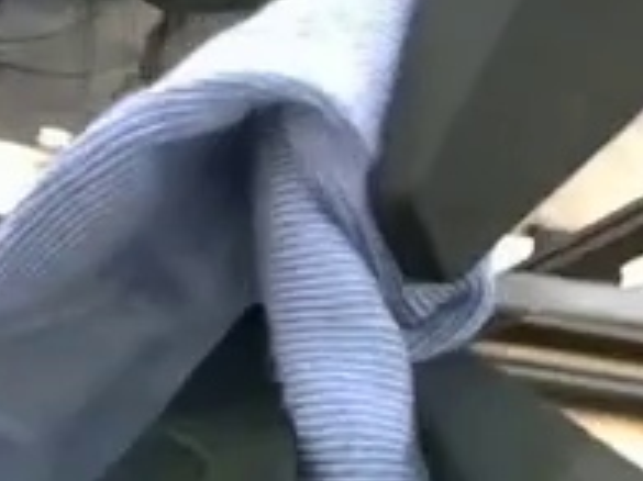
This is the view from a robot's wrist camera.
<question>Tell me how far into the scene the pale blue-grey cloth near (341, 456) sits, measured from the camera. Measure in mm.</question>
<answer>79 mm</answer>
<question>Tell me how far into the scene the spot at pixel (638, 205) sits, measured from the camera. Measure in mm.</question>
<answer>566 mm</answer>
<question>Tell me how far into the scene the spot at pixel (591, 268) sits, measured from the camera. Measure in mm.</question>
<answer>560 mm</answer>
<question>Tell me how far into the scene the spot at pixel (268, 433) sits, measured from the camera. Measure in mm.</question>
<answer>77 mm</answer>
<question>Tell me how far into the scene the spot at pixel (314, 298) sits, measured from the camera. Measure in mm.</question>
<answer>83 mm</answer>
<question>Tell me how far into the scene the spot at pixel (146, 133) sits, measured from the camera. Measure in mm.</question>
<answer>84 mm</answer>
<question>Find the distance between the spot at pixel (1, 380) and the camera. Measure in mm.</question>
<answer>101 mm</answer>
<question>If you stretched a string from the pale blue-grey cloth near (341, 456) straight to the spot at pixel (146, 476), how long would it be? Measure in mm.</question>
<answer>15 mm</answer>
